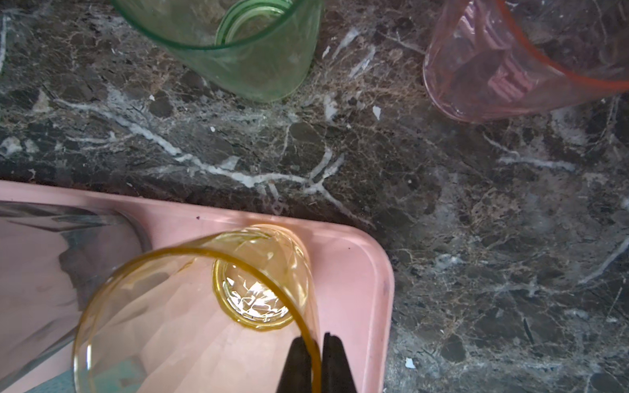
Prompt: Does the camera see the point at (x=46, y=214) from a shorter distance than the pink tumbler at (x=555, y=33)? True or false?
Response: true

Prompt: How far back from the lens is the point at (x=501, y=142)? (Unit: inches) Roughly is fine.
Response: about 7 inches

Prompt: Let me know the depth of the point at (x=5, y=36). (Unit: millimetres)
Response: about 186 millimetres

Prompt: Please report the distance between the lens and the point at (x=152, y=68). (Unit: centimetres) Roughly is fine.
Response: about 18 centimetres

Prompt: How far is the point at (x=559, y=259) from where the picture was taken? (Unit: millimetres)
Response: about 175 millimetres

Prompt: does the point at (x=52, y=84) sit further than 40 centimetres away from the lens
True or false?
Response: false

